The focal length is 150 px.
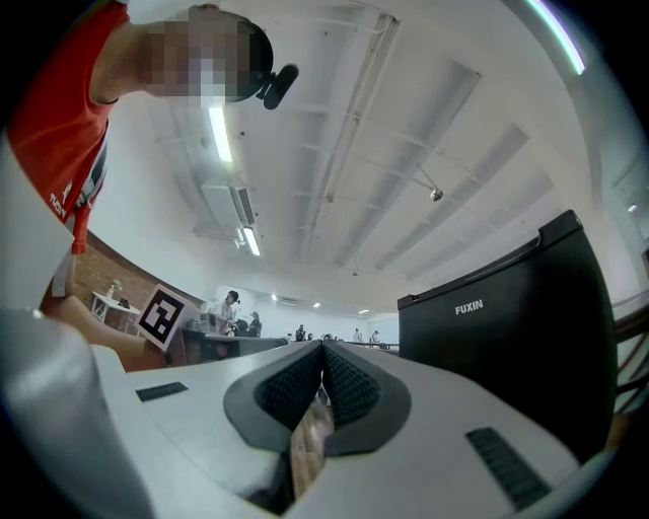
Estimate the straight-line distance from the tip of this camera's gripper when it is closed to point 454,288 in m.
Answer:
0.280

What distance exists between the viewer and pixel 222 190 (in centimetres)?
198.4

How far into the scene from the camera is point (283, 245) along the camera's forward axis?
4473 millimetres

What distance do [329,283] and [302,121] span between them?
4707mm

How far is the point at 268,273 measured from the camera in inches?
206.09

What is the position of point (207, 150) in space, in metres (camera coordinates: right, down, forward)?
(-1.922, -1.861, 1.810)

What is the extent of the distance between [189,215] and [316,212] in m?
3.037

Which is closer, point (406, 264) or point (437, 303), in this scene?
point (437, 303)

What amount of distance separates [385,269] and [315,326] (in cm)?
335.2

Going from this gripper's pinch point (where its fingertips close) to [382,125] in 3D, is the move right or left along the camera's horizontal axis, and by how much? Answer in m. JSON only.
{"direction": "right", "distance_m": 0.833}

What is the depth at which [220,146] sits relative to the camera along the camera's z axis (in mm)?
1404

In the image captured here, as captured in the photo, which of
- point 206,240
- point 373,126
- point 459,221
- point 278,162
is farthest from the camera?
point 206,240

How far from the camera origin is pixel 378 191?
2.713 metres

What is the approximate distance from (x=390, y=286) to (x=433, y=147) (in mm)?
4835

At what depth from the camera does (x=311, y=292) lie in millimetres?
5385

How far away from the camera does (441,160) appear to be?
192.8 centimetres

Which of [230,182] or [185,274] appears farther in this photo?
[185,274]

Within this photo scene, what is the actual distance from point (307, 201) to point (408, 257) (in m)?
3.587

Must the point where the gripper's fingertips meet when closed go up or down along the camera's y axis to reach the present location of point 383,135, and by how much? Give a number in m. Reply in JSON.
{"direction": "up", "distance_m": 1.946}

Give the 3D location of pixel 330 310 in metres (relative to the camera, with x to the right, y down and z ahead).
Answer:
(0.219, 1.791, 5.653)

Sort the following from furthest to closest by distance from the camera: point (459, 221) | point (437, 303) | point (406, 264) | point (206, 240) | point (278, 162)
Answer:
point (406, 264), point (206, 240), point (459, 221), point (278, 162), point (437, 303)

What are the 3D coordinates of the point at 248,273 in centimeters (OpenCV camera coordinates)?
(-265.6, 34.3, 508.3)

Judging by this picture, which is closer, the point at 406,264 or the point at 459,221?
the point at 459,221

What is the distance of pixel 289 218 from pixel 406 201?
260.6cm

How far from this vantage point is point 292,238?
4.159m

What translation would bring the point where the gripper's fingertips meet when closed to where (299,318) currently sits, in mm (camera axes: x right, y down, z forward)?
(-907, 2007, 5367)

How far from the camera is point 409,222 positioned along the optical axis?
3.375 metres
